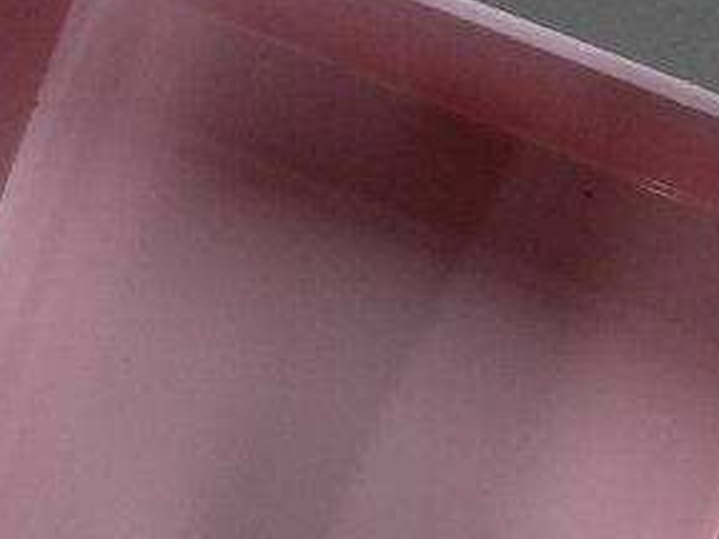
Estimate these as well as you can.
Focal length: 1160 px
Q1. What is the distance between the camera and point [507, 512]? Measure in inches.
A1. 12.7 in

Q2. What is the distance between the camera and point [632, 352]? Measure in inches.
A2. 12.4 in

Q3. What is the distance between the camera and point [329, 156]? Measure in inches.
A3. 13.0 in

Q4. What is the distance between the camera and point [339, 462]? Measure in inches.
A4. 13.0 in

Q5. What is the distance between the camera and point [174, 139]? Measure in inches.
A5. 13.3 in

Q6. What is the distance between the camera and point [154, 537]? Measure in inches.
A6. 13.4 in

